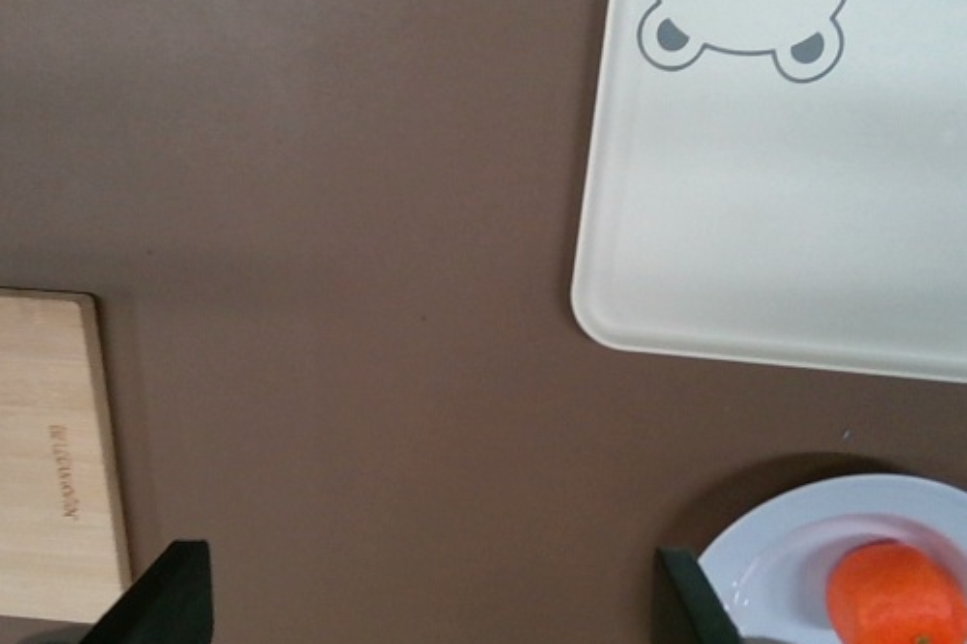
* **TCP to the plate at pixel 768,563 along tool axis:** 29.9 centimetres
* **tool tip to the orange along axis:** 25.6 centimetres
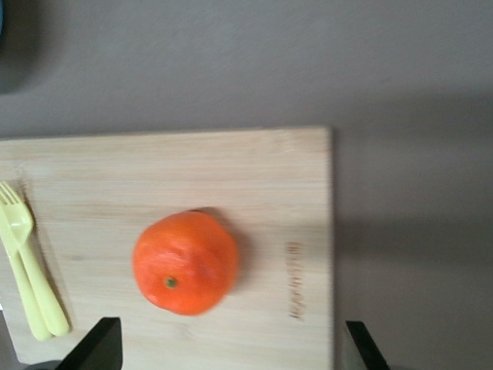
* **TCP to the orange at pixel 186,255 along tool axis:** 8.6 centimetres
